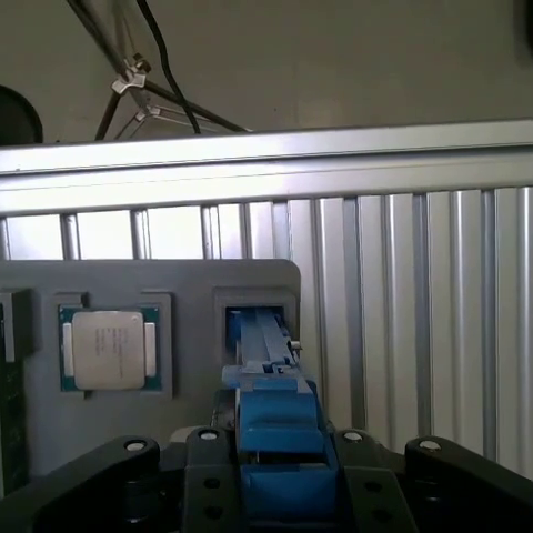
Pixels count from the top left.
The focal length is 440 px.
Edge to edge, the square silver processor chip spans 38 mm.
